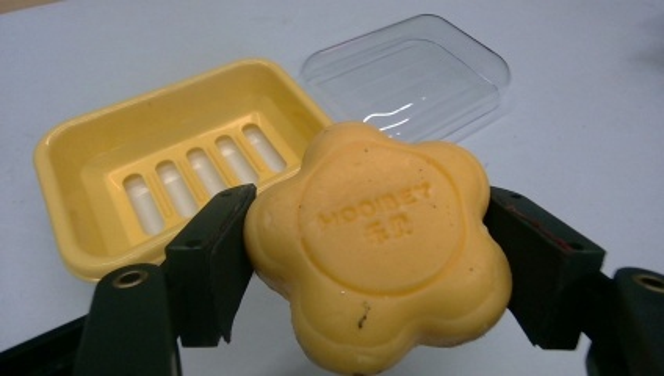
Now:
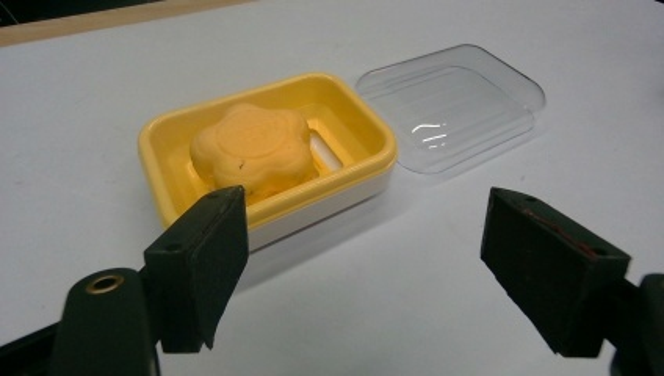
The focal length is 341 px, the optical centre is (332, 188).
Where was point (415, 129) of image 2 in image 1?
[368, 117]
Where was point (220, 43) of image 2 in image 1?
[151, 25]
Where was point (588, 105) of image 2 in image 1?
[555, 77]
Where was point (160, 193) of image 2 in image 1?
[58, 222]
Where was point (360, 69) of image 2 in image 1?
[311, 49]
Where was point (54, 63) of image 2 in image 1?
out of view
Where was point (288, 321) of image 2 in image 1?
[225, 354]
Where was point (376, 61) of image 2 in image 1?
[328, 39]
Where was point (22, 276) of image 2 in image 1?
out of view
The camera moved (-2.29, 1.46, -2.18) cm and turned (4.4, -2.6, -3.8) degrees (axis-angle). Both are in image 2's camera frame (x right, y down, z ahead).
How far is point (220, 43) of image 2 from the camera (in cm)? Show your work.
Same point in image 1: (151, 25)
Lens distortion: small
Without the rotation = (151, 25) rotated by (-4.4, 2.6, 3.8) degrees = (186, 49)
Shift in x = 186 - 220 = -34 px
Pixels from centre = 186 - 332 = -146 px
Depth = (focal length * move right - pixels from centre * move ahead) / shift = (341 * (-2.29) - (-146) * (-2.18)) / (-34) = (-780.89 - 318.28) / (-34) = -1099.17 / (-34) = 32.3 cm
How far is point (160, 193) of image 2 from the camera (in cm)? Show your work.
Same point in image 1: (58, 222)
Lens distortion: small
Without the rotation = (58, 222) rotated by (-4.4, 2.6, 3.8) degrees = (78, 230)
Shift in x = 78 - 160 = -82 px
Pixels from centre = 78 - 332 = -254 px
Depth = (focal length * move right - pixels from centre * move ahead) / shift = (341 * (-2.29) - (-254) * (-2.18)) / (-82) = (-780.89 - 553.72) / (-82) = -1334.61 / (-82) = 16.3 cm
